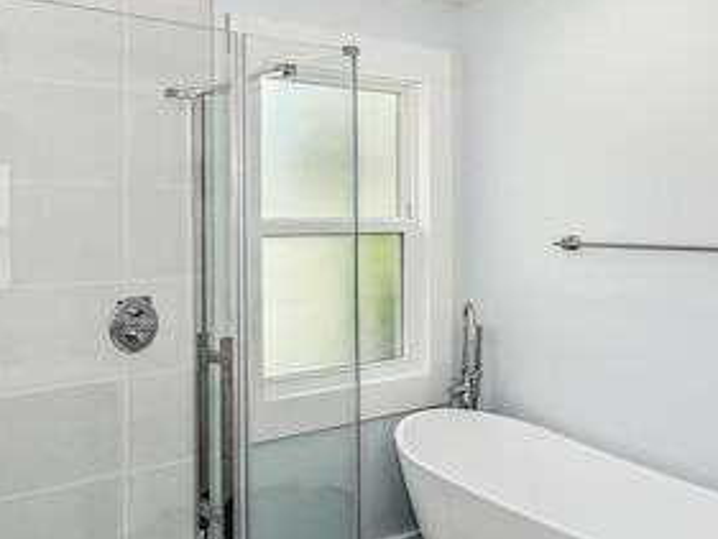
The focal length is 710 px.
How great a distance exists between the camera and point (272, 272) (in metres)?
2.06

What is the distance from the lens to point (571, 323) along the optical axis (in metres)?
2.99

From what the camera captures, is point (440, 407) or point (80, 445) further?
point (440, 407)

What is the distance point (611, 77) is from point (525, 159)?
45 centimetres

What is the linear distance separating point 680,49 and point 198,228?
180 centimetres

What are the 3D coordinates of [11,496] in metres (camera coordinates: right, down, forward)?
(-0.90, 0.59, 1.74)

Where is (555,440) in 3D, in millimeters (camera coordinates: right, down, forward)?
(706, 635, 2893)

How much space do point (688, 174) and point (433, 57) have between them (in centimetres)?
110

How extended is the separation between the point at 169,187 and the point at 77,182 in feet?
0.90

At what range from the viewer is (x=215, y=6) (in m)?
2.38

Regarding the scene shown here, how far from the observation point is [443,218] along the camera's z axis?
321 cm

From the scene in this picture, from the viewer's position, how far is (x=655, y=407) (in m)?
2.77

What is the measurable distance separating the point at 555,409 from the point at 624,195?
88cm

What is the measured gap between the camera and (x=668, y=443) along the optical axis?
2.75 m

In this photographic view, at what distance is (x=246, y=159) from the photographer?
1.96 metres

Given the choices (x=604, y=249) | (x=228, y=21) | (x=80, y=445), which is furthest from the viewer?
(x=604, y=249)

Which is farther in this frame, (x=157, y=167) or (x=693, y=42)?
(x=693, y=42)

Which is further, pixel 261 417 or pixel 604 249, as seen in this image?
pixel 604 249

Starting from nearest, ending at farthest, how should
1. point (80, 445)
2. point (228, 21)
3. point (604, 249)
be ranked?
point (80, 445) → point (228, 21) → point (604, 249)

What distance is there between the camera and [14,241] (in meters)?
1.69

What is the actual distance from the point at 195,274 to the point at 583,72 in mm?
1757

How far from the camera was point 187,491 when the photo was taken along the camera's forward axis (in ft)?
6.97

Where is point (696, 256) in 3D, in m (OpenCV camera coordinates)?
(1.11, -0.05, 2.66)
